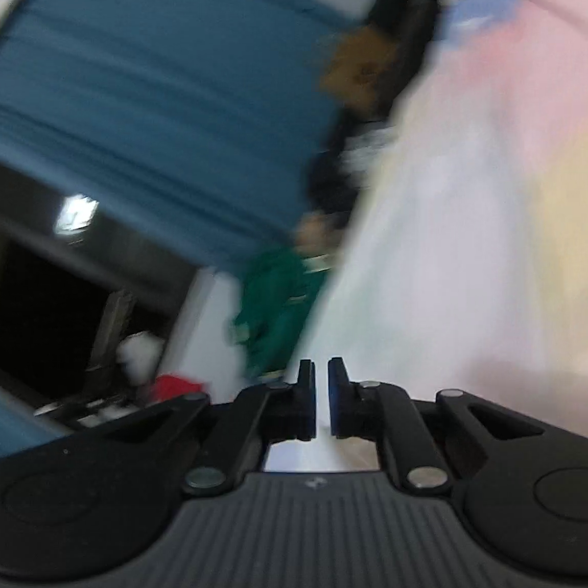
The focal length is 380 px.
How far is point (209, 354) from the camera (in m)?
1.672
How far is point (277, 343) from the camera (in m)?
1.177
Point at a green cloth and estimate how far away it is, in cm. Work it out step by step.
Pixel: (281, 287)
Edges: (245, 366), (295, 252)
Size in pixels = √((295 - 245)² + (366 - 252)²) = 124 px
Physical size ≈ 44.2 cm
Distance from the camera = focal length × physical size / size in pixels = 380 × 44.2 / 124 = 135.5 cm
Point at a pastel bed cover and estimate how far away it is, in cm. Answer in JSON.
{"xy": [531, 257], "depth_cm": 20.2}
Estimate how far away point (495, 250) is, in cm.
23.3
